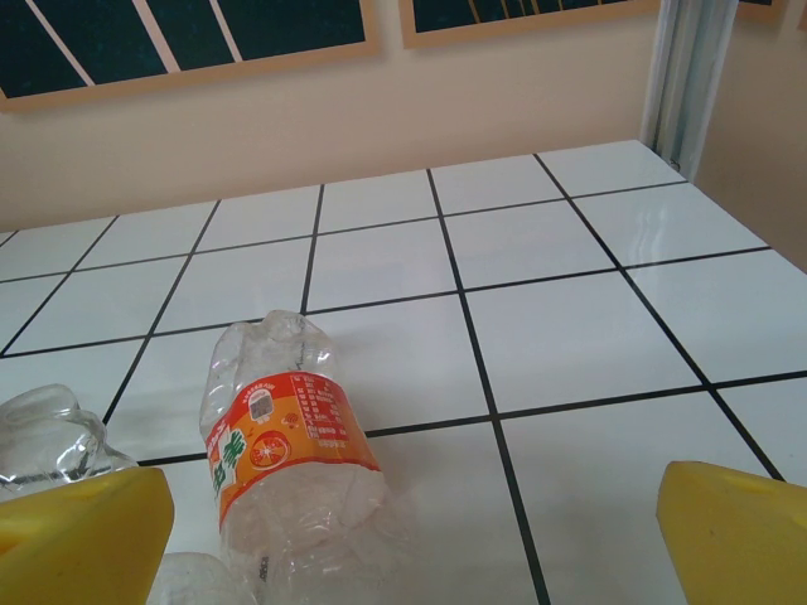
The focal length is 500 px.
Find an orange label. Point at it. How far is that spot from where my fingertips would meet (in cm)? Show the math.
Where the fingertips would meet: at (414, 491), depth ~ 9.3 cm
Orange label: at (293, 461), depth ~ 16.0 cm
Ahead = object depth - fingertip depth = 16.0 - 9.3 = 6.7 cm
Right of the fingertips ~ -3.7 cm
Down from the fingertips ~ 1.5 cm
Total distance = sqrt(ahead**2 + right**2 + down**2) = sqrt(6.7**2 + (-3.7)**2 + 1.5**2) = 7.8 cm
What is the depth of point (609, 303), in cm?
28.3
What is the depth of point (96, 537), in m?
0.073
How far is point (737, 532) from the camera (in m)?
0.072
